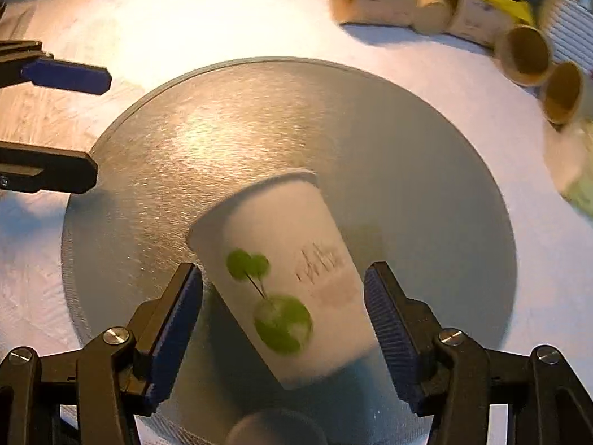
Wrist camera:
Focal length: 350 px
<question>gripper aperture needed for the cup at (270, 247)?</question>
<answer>5.4 centimeters</answer>
